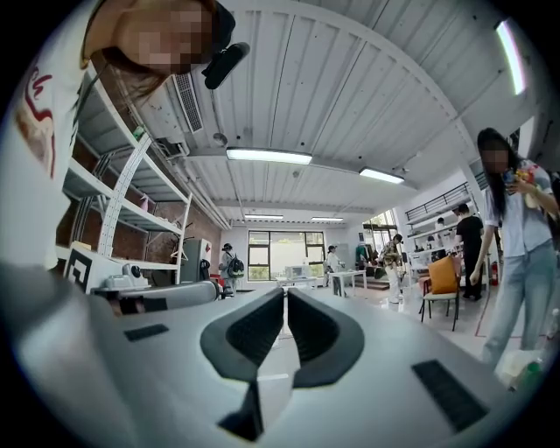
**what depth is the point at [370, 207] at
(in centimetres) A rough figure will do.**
450cm.

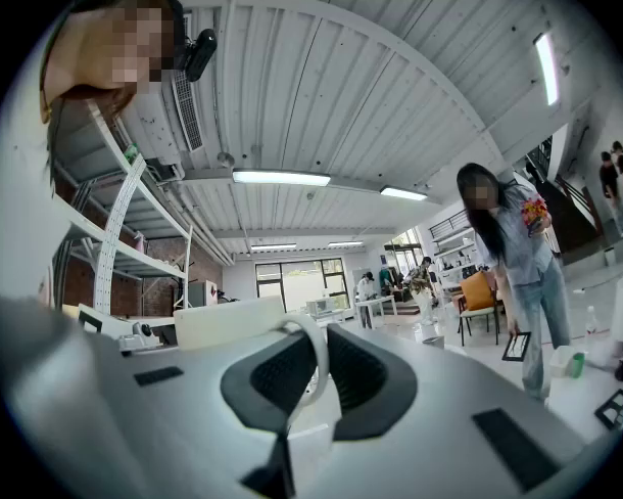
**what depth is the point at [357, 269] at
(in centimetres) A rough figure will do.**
532cm.

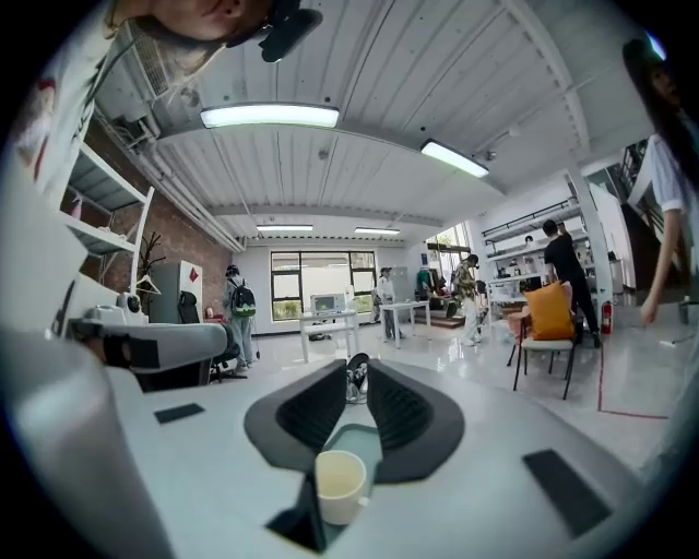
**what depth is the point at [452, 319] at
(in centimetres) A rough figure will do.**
388cm.

